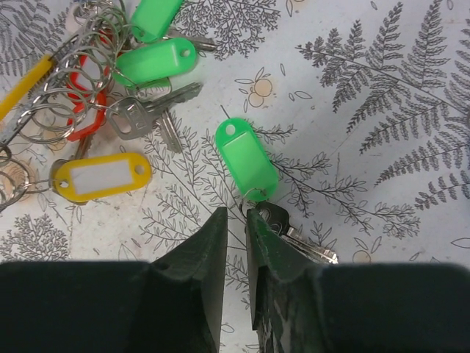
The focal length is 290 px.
Pulling a string tight with the yellow tag seen at (82, 180) as the anchor and the small green-tagged key seen at (250, 167) as the far end, which way does it stretch in the image, right or left?
right
Of the yellow tag seen at (82, 180) or the green tag seen at (169, 58), which one would someone be wrong to call the one on the left in this photo?
the green tag
If the green tag seen at (169, 58) were pushed straight toward the small green-tagged key seen at (250, 167), which way would it move from the camera's view, left or right?
right
